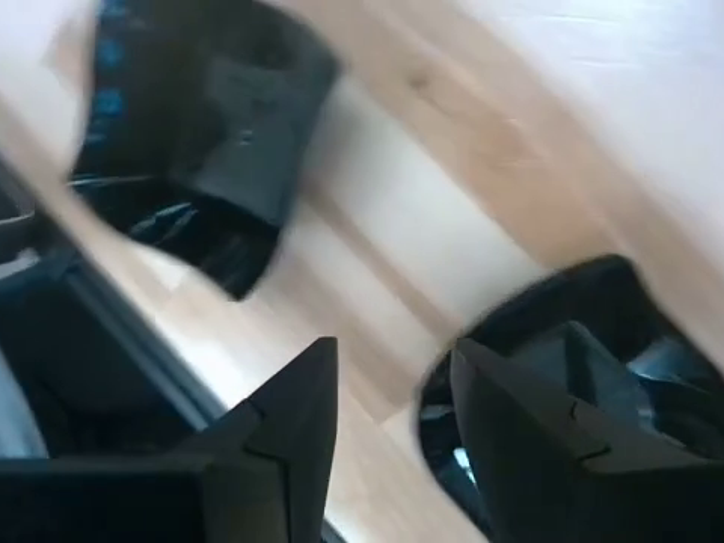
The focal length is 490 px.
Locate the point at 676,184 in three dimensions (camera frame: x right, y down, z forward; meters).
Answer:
(0.090, -0.025, 0.141)

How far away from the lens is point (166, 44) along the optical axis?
0.17 metres

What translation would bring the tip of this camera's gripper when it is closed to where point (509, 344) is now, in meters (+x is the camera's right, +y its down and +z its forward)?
(0.035, 0.003, 0.036)

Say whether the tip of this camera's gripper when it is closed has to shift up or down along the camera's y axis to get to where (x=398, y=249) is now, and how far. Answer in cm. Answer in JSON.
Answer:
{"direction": "up", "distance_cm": 2.6}

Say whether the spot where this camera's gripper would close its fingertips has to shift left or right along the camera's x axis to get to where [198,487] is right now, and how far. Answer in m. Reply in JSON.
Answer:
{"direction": "left", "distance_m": 0.020}

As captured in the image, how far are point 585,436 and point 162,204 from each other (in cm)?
16.4

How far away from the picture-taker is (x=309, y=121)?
17.4cm

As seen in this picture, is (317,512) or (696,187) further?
(696,187)

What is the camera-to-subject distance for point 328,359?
0.307ft

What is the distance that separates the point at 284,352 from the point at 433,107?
0.11 meters

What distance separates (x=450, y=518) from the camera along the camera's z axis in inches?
7.54

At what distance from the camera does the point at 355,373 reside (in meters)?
0.19

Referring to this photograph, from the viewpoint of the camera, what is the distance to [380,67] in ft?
0.53

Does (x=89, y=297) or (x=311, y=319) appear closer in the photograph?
(x=311, y=319)

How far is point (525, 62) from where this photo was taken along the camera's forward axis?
0.481 feet

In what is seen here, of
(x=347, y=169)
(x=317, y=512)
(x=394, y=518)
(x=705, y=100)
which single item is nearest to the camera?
(x=317, y=512)

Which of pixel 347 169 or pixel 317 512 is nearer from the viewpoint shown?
pixel 317 512

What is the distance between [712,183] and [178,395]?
220 mm

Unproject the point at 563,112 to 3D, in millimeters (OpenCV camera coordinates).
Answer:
(60, -47, 146)

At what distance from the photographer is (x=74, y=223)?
0.737 ft

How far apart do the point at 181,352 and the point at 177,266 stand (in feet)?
0.13

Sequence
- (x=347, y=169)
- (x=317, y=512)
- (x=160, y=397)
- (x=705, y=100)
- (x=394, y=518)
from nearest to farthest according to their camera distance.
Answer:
1. (x=317, y=512)
2. (x=705, y=100)
3. (x=347, y=169)
4. (x=394, y=518)
5. (x=160, y=397)

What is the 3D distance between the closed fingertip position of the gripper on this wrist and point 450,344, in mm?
70

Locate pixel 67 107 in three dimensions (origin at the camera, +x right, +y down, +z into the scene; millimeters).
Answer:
(-130, -72, 211)

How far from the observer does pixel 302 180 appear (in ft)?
0.59

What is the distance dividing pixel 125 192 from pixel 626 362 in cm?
17.7

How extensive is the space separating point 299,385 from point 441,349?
0.10 m
